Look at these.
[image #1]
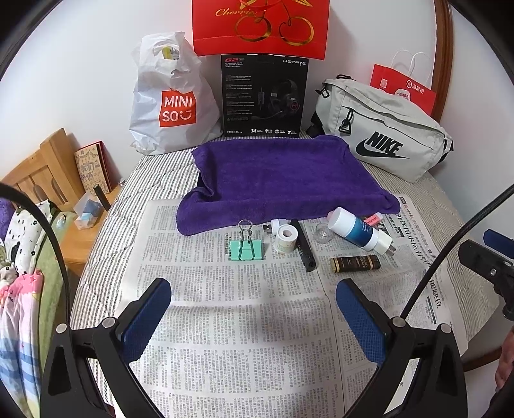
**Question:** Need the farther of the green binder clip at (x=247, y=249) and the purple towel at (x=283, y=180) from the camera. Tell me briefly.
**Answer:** The purple towel.

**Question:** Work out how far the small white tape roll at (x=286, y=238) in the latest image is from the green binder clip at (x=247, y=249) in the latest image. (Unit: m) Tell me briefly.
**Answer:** Somewhere around 0.054 m.

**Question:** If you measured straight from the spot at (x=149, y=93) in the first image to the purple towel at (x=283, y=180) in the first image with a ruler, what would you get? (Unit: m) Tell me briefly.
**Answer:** 0.366 m

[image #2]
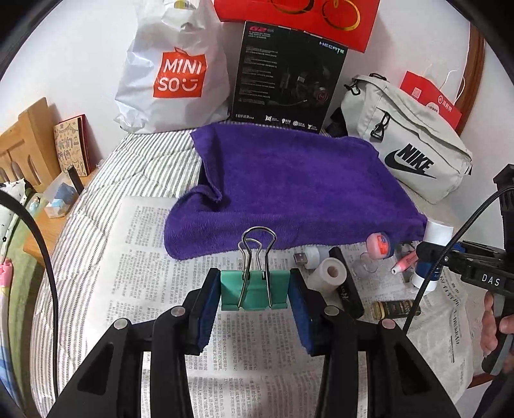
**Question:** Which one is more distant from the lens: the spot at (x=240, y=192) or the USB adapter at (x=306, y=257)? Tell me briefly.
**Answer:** Looks like the spot at (x=240, y=192).

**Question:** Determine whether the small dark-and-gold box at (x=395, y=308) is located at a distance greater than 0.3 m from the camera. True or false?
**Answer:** False.

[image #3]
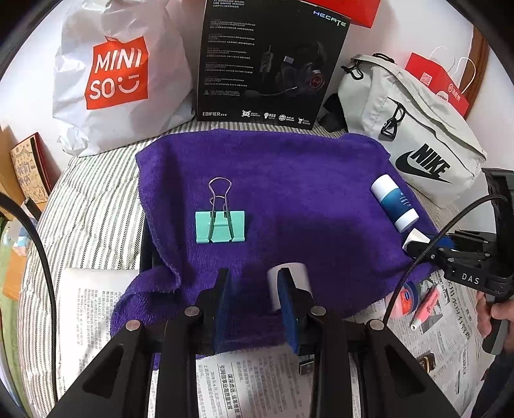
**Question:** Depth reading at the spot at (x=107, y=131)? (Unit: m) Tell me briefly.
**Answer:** Somewhere near 0.188 m.

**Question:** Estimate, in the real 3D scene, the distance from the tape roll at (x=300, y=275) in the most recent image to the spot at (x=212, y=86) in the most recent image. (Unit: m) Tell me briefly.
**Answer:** Estimated: 0.282 m.

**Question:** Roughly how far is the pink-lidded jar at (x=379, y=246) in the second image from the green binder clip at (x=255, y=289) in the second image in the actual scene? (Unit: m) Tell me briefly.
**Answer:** Estimated: 0.185 m.

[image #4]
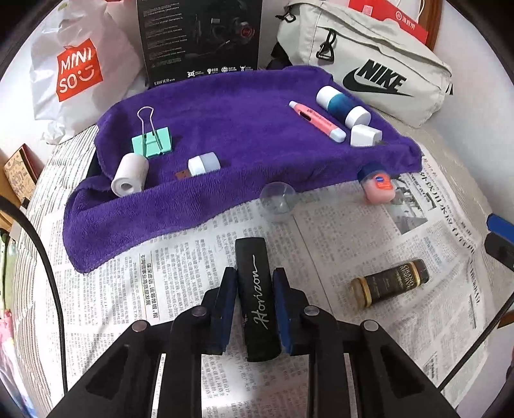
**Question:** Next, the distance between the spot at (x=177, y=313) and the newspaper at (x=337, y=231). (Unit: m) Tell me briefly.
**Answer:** Looks like 0.132 m.

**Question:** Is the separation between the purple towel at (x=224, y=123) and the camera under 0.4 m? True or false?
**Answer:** True.

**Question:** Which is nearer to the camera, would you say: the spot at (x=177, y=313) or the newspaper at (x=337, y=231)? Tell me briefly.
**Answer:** The spot at (x=177, y=313).

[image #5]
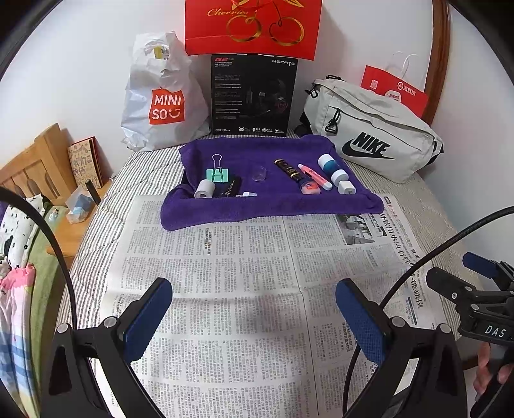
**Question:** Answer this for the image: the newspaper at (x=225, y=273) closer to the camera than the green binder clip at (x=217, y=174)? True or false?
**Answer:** True.

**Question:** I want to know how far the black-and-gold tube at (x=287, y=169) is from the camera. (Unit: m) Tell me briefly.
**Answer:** Somewhere near 0.386 m.

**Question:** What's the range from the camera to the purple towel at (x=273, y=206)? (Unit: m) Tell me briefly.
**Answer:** Close to 0.305 m.

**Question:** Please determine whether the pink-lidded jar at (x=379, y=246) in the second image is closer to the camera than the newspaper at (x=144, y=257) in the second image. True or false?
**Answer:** False.

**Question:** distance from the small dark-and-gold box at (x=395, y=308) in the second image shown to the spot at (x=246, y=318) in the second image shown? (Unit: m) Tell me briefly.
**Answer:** Just about 0.165 m.

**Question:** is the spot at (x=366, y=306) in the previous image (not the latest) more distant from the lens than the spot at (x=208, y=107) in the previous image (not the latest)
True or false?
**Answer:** False.

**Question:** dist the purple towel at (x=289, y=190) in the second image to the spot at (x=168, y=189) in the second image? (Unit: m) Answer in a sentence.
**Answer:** I get 0.164 m.

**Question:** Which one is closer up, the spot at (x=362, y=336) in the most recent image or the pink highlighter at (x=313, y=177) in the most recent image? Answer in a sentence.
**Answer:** The spot at (x=362, y=336) in the most recent image is closer.

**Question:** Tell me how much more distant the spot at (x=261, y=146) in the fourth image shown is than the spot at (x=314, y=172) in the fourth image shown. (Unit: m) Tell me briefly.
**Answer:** Around 0.040 m, I think.

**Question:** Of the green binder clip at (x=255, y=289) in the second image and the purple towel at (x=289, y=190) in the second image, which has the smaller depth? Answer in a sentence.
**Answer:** The closer one is the green binder clip.

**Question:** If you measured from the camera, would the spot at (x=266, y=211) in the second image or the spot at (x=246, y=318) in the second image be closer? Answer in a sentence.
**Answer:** It looks like the spot at (x=246, y=318) in the second image is nearer.

